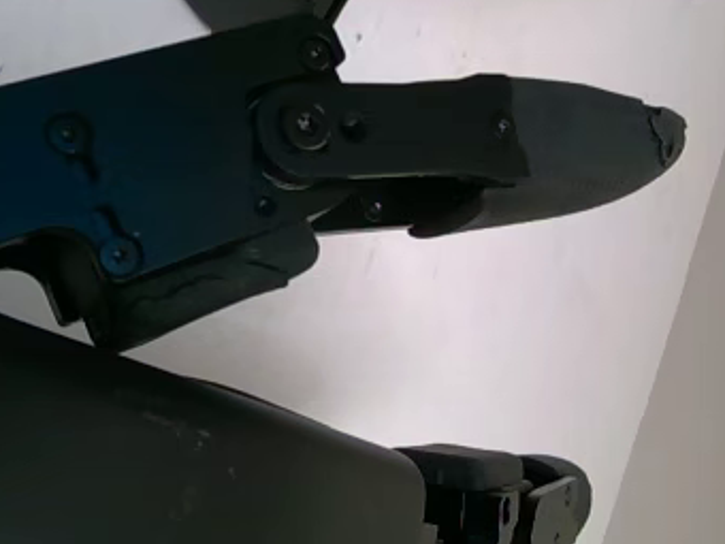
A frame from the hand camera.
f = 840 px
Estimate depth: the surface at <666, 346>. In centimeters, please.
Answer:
67.9 cm
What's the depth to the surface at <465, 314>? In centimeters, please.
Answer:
36.6 cm
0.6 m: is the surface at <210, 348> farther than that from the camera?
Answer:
no
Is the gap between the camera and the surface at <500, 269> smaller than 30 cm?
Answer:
no
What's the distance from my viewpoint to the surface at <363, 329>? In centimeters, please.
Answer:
29.9 cm
